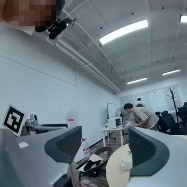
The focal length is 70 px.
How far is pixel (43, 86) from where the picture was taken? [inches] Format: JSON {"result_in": 57.4}
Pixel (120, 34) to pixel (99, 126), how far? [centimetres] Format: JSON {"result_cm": 320.3}
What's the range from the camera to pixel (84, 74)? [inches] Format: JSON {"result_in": 106.3}
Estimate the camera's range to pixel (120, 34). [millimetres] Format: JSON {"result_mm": 1137}
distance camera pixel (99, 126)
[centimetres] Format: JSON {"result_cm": 271.2}
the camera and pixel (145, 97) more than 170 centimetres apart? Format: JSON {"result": true}
